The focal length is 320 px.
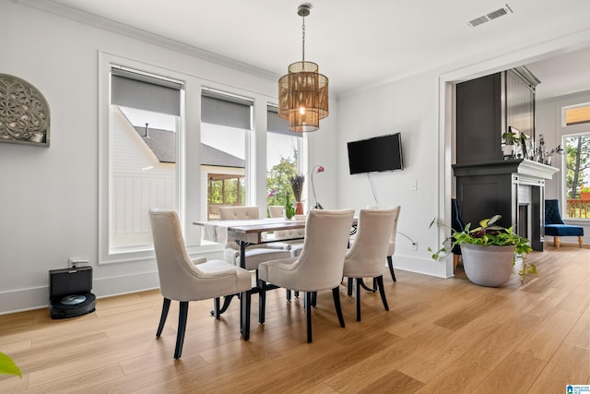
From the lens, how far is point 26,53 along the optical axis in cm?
281

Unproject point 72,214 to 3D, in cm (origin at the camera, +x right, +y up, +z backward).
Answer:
(-209, -16, -302)

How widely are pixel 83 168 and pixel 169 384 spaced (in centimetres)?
231

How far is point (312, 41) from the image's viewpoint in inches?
141

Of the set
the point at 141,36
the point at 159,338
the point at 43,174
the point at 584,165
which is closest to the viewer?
the point at 159,338

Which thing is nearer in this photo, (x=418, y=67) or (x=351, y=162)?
(x=418, y=67)

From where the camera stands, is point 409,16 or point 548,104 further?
point 548,104

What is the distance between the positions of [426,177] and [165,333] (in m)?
3.51

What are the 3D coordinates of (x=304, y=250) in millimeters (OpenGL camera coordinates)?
(66, -362, -2172)

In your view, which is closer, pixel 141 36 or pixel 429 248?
pixel 141 36

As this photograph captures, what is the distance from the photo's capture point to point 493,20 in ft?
10.2

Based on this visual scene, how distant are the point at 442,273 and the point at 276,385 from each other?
3.04 metres

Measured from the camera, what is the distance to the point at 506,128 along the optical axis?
4.68 meters

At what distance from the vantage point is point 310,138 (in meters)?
5.03

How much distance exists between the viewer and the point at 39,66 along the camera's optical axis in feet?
9.41

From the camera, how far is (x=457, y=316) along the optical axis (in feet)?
8.78

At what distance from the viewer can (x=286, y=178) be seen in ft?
15.9

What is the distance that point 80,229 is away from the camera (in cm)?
306

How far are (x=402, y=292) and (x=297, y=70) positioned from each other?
2.48m

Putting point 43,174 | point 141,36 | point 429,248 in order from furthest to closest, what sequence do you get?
1. point 429,248
2. point 141,36
3. point 43,174

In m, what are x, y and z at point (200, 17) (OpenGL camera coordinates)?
(-0.92, 1.74, -3.11)

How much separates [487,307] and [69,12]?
4702 millimetres

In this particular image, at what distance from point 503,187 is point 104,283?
197 inches
